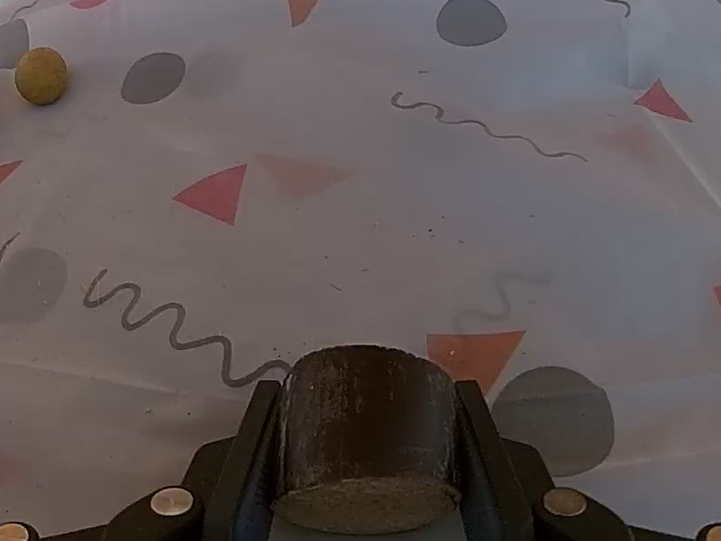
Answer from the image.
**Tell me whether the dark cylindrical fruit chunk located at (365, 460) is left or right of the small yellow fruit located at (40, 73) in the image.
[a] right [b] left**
[a] right

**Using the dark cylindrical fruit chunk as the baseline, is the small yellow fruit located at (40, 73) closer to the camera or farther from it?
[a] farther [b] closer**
[a] farther

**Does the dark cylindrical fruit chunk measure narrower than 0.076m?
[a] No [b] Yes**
[b] Yes

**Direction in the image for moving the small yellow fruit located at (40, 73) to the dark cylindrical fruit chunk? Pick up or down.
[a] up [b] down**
[b] down

